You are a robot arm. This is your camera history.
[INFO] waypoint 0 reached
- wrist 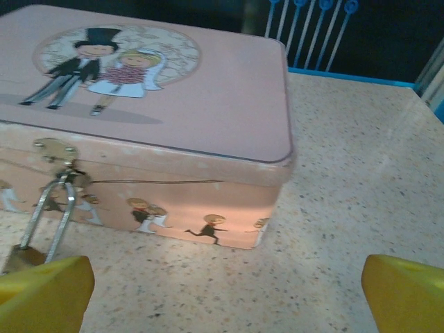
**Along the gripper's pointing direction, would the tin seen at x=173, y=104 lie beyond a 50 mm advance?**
yep

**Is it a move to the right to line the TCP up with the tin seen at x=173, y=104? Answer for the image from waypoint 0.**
nope

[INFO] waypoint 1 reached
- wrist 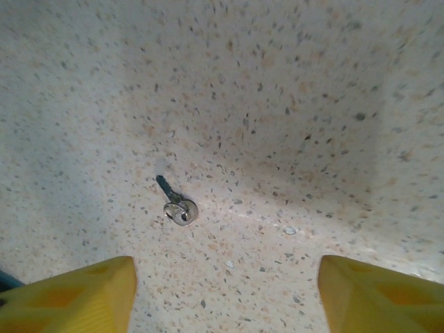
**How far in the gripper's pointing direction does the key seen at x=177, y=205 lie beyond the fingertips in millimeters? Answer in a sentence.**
The forward distance from the fingertips along the gripper's axis to the key seen at x=177, y=205 is 60 mm.

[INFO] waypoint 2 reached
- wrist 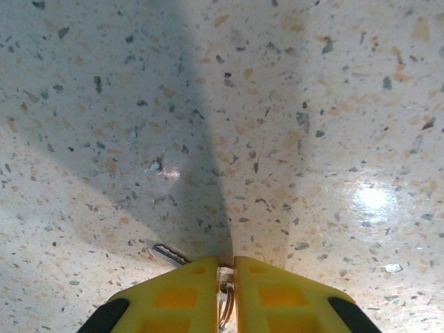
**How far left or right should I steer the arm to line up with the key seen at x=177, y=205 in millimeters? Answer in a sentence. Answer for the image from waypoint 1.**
Measured sideways from the fingers, the position of the key seen at x=177, y=205 is 27 mm left.

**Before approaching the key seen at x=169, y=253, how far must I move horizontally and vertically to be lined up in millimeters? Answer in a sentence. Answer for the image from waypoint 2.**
The sideways and vertical offset from the gripper's axis to the key seen at x=169, y=253 is 20 mm left and 3 mm up.

